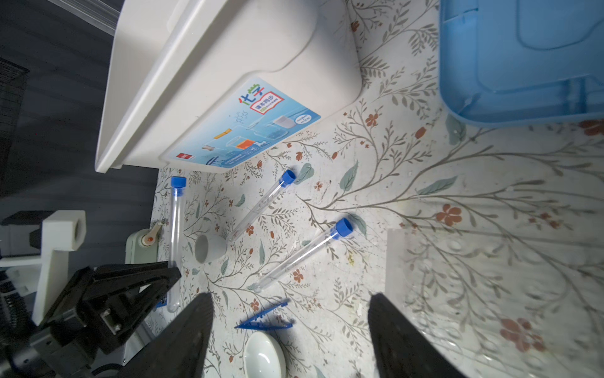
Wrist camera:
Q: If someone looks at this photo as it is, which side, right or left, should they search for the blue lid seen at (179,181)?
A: Left.
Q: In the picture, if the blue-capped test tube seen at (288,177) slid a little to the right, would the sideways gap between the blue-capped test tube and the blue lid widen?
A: Yes.
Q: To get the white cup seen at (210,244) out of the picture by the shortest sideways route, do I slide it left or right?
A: Left.
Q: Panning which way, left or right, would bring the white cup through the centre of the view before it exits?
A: Left.
